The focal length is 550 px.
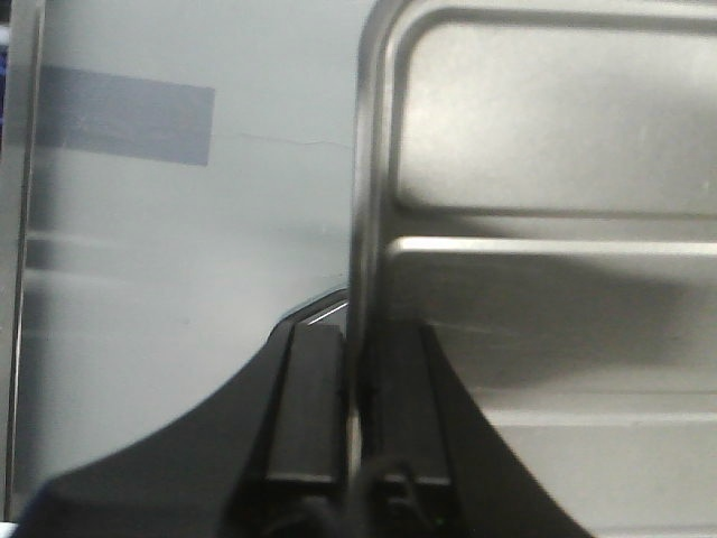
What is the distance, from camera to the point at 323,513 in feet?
0.23

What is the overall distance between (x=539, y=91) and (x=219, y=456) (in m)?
0.09

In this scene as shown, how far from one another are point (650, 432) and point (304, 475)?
11.3 centimetres

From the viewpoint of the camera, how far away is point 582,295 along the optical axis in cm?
12.7

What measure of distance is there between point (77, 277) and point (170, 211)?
0.19m

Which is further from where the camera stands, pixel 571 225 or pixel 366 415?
pixel 571 225

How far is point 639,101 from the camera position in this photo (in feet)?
0.39

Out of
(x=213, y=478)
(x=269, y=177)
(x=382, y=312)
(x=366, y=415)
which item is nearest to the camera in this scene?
(x=213, y=478)

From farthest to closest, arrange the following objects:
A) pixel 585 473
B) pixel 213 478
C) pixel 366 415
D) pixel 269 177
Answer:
pixel 269 177 → pixel 585 473 → pixel 366 415 → pixel 213 478

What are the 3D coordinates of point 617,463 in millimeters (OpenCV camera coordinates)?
(72, 58, 147)

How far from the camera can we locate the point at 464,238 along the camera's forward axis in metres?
0.12

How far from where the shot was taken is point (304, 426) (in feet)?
0.27

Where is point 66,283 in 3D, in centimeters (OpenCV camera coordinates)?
(-45.7, 6.4, 91.5)

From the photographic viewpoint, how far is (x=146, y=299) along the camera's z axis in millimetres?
930

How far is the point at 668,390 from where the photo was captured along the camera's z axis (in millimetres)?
140

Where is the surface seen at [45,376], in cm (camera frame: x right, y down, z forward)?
(-51.5, 22.7, 95.8)

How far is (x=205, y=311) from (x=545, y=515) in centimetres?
93.1

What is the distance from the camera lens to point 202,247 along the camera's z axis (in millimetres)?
920

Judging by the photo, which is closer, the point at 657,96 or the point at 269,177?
the point at 657,96

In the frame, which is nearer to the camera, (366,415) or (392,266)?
(366,415)

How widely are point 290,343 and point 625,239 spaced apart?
0.254 ft

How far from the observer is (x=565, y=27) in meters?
0.11

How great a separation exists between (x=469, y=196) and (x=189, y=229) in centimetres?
83.7
